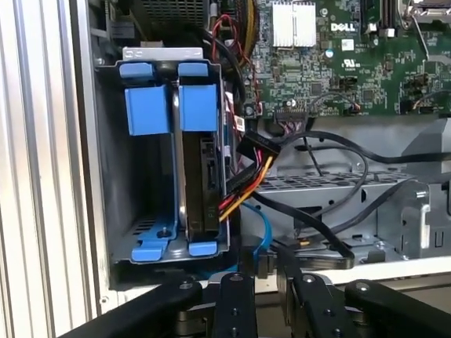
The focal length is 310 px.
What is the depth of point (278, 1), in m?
0.310
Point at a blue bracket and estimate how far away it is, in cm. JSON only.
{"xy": [153, 245], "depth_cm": 18.6}
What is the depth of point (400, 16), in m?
0.327
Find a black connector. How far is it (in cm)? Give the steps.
Pixel: (252, 139)
Opposite edges: (242, 140), (275, 157)
Apparent size = sqrt((275 - 242)^2 + (157 - 140)^2) = 37 px
Real size: about 2.2 cm
Distance from the camera = focal length * real size / apparent size = 310 * 2.2 / 37 = 18.4 cm
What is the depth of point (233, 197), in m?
0.186
